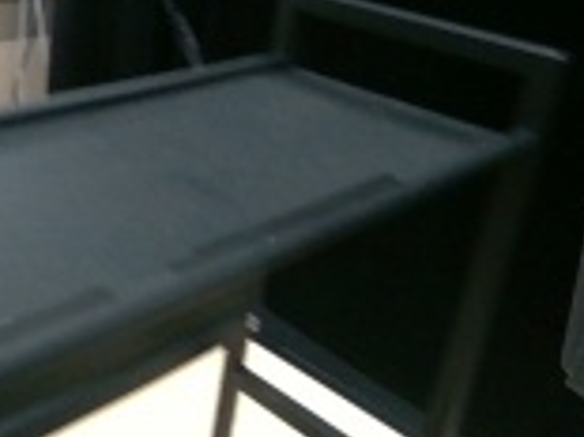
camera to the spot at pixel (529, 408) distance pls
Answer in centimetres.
125 centimetres

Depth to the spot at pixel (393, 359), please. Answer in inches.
53 inches

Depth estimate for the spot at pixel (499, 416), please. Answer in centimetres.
128 centimetres

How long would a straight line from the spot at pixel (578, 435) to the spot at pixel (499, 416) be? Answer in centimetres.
11 centimetres

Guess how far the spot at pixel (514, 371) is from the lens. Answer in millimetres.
1252 millimetres

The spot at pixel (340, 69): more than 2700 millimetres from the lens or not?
no

